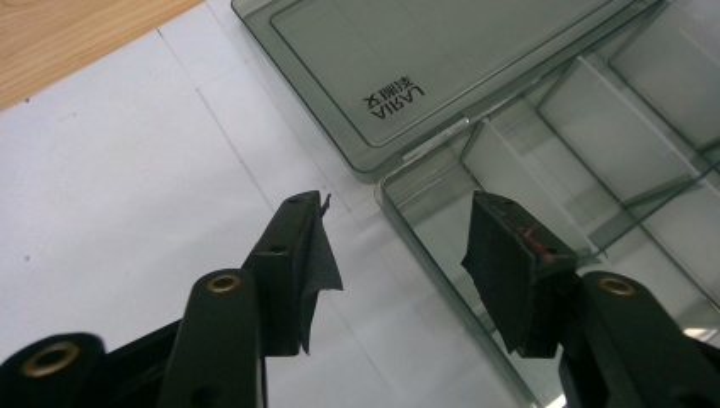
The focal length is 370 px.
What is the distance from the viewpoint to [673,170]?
138 millimetres

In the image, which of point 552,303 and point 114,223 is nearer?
point 552,303

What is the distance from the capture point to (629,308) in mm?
60

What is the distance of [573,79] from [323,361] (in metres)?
0.161

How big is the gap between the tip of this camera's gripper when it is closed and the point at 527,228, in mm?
42

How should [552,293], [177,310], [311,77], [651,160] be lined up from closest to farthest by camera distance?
[552,293], [651,160], [177,310], [311,77]

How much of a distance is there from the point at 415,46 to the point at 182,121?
0.430 ft

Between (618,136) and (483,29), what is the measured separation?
0.304ft

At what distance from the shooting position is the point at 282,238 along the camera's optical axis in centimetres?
7.9

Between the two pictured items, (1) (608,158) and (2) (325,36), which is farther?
(2) (325,36)

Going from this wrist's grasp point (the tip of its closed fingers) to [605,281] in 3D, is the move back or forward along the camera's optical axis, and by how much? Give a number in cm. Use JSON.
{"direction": "back", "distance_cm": 4.6}

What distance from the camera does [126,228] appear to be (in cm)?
18.0

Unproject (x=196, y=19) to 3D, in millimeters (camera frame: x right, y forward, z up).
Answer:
(-95, 212, 107)

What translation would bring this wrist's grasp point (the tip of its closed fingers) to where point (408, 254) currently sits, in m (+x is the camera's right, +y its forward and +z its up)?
(0.013, 0.057, -0.016)

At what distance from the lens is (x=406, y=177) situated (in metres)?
0.179

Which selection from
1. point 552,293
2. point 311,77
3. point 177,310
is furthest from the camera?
point 311,77

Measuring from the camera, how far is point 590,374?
0.208ft

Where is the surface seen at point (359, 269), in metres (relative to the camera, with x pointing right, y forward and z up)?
(-0.001, 0.170, -0.030)

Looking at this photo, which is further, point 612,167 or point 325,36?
point 325,36

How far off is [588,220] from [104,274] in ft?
0.751

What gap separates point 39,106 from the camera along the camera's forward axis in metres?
0.200

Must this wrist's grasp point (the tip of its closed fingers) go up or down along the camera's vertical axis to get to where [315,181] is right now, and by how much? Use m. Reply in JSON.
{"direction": "up", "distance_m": 0.019}

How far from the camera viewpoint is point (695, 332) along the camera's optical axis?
156mm

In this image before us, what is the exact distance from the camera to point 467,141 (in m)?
0.160

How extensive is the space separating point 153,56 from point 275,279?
7.61 inches

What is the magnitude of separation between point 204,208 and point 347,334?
3.61 inches

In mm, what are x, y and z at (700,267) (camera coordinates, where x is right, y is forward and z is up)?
(150, 162, -28)
